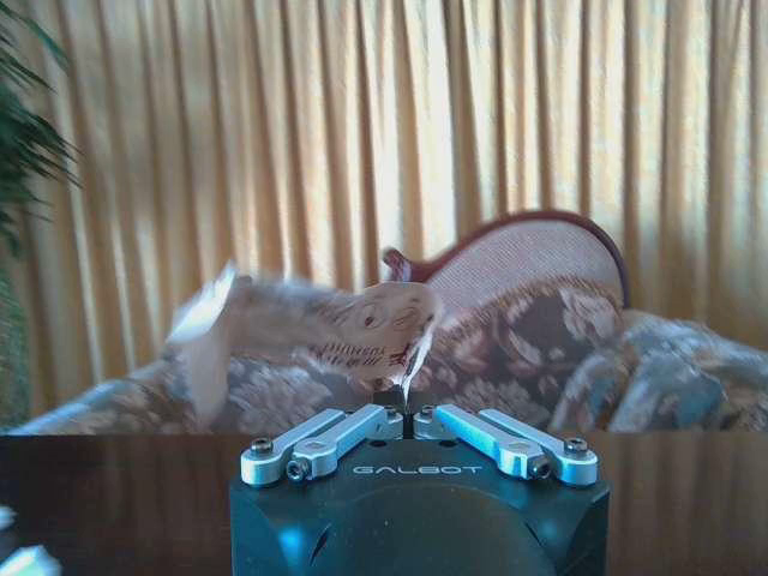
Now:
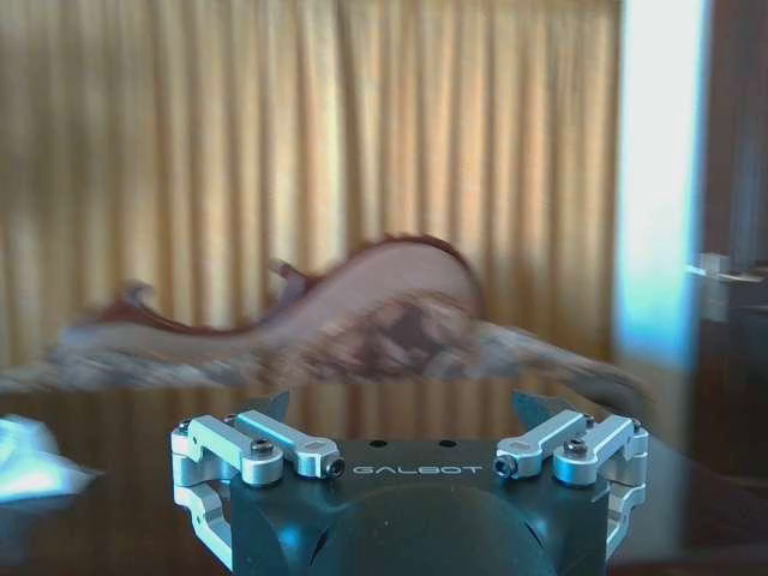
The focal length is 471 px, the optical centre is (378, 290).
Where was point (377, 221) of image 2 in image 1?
[494, 197]
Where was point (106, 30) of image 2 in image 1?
[204, 20]
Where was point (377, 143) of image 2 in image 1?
[490, 107]
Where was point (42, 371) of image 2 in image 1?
[158, 371]
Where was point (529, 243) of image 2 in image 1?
[683, 209]
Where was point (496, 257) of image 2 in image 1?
[639, 230]
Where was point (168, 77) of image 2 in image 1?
[264, 60]
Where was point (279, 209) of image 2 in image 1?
[383, 190]
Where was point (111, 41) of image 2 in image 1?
[208, 31]
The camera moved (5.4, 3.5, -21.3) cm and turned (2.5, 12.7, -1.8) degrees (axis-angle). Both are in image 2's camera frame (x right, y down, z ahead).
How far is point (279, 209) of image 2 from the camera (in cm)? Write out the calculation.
Same point in image 1: (383, 190)
Lens distortion: small
With the camera's turn undone = (383, 190) rotated by (-2.5, -12.7, 1.8) degrees = (280, 208)
Shift in x = 280 - 279 = 1 px, too small to triangulate
Depth ≈ 236.8 cm
